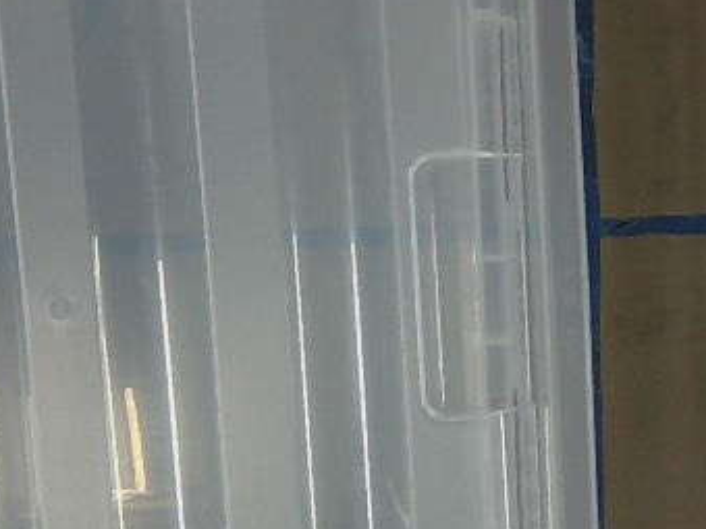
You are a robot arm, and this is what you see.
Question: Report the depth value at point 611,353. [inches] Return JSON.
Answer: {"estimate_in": 18.9}

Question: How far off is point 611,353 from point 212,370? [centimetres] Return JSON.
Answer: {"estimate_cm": 19.8}

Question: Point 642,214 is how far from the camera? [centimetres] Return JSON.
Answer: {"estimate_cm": 47.1}

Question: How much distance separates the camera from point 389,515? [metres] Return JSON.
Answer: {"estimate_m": 0.419}

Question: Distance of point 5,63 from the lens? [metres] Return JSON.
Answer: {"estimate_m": 0.425}

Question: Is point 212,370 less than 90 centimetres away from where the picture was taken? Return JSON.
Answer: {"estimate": true}

